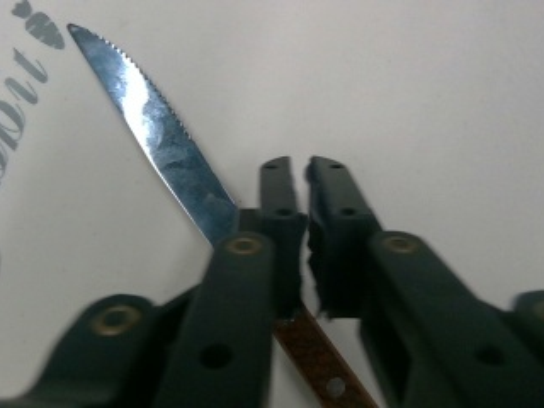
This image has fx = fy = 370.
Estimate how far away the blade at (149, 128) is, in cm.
12.1
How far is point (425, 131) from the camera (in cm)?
12.7
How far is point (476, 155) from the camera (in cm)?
12.8
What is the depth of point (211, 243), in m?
0.108
